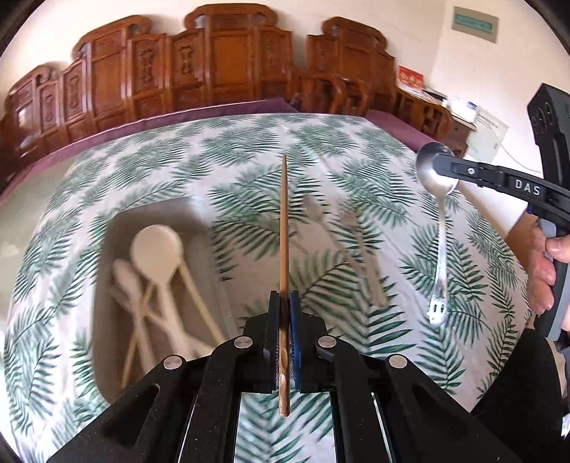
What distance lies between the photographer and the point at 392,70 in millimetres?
1225

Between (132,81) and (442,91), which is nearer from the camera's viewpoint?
(132,81)

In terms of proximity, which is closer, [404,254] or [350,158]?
[404,254]

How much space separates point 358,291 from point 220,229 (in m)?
0.18

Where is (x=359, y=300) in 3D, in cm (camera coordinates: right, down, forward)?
(8.1, 7.5, 23.0)

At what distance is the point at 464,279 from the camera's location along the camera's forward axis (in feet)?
0.85

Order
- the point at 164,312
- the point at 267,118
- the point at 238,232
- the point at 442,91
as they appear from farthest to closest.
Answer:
the point at 442,91 → the point at 267,118 → the point at 238,232 → the point at 164,312

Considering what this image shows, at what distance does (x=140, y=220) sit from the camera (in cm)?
23.0

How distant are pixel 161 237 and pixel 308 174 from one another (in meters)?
0.27

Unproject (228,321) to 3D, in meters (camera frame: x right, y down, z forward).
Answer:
(-0.054, 0.086, 0.201)

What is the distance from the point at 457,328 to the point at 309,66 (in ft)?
4.73

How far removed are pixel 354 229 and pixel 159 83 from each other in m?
1.25

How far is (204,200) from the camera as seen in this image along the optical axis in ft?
1.05

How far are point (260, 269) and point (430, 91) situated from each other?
6.530ft

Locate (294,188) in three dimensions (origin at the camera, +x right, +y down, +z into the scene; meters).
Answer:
(0.016, -0.069, 0.357)

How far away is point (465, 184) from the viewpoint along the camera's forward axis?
1393 mm

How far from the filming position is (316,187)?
1.208ft

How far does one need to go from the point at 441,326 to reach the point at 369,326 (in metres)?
0.10

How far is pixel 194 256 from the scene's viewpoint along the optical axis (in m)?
0.25

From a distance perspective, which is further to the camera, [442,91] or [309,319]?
[442,91]

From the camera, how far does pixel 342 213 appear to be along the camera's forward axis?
328 millimetres

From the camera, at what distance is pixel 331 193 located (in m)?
0.36

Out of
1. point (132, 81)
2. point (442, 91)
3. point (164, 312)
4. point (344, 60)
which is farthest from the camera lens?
point (442, 91)
